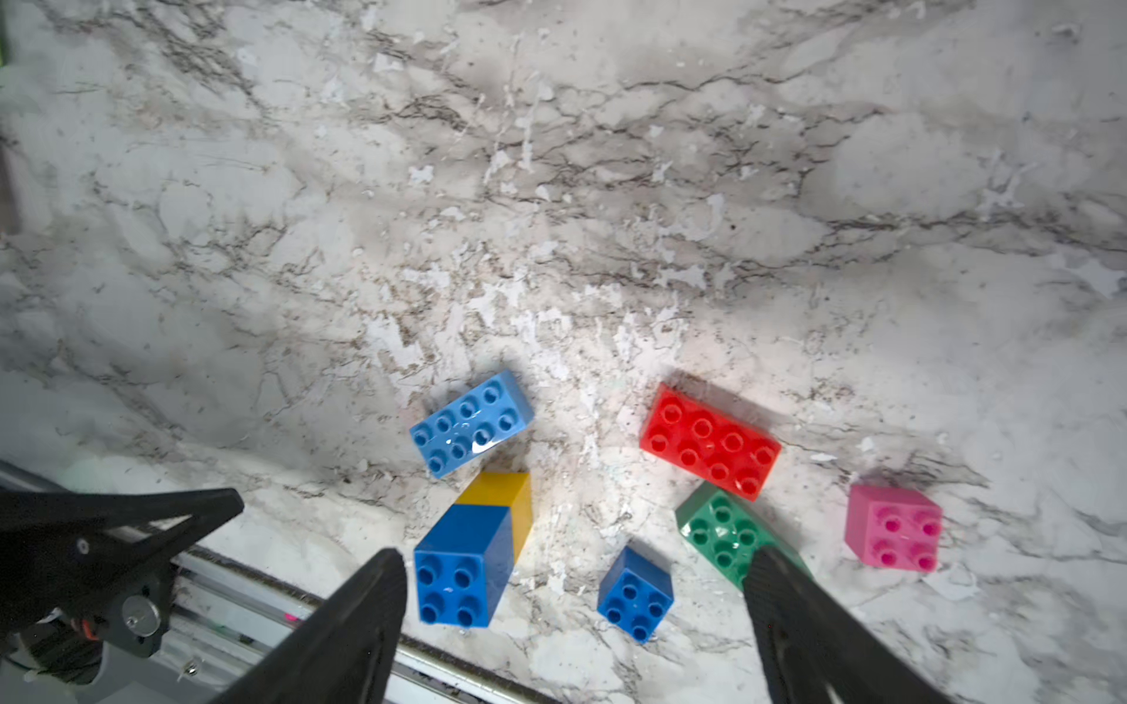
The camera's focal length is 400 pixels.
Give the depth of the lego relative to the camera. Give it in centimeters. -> 20.2 centimeters
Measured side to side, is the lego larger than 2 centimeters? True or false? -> true
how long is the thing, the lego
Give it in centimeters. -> 6.5 centimeters
